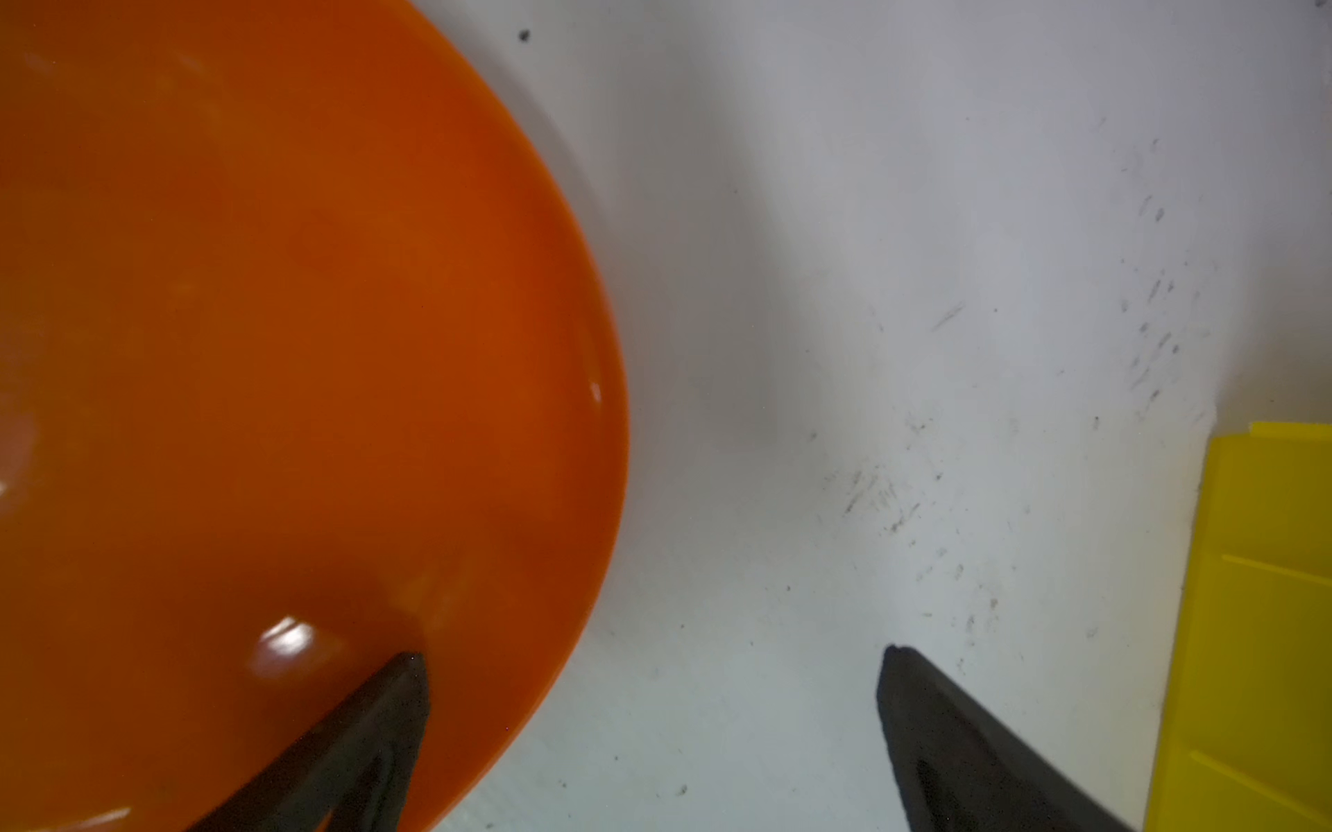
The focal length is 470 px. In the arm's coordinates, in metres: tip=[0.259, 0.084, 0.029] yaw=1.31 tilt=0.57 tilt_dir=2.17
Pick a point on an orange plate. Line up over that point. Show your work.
Orange plate: at (316, 435)
Going straight down, the gripper lands at: (616, 626)
Gap right in the image ≈ -0.058 m
Gap up in the image ≈ 0.048 m
Image right, in the arm's axes = (cos(yaw), sin(yaw)) = (cos(1.31), sin(1.31)) = (0.258, 0.966)
Image up, in the arm's axes = (-sin(yaw), cos(yaw)) = (-0.966, 0.258)
Move = gap right × image right + gap up × image up = -0.058 × (0.258, 0.966) + 0.048 × (-0.966, 0.258) = (-0.061, -0.044) m
Target = tip + move = (0.259, 0.084) + (-0.061, -0.044) = (0.198, 0.040) m
Distance to move = √((-0.061)² + (-0.044)²) = 0.075 m
Lined up before the move (within 0.02 m)? 0.075 ≥ 0.02, so no
